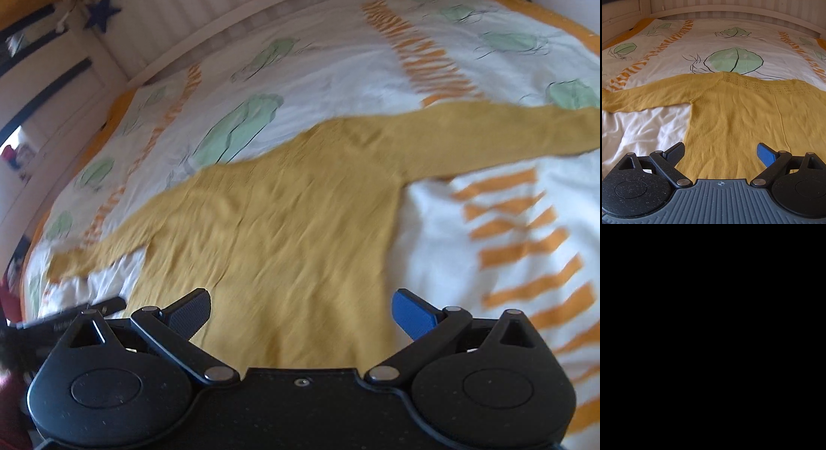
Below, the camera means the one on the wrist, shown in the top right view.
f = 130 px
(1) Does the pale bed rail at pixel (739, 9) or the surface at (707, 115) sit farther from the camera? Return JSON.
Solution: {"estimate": "pale bed rail at pixel (739, 9)"}
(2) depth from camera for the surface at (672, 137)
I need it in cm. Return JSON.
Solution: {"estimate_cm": 24.3}
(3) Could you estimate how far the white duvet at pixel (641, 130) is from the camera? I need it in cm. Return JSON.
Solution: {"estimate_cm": 24.8}
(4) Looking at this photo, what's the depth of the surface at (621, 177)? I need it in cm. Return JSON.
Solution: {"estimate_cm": 5.5}
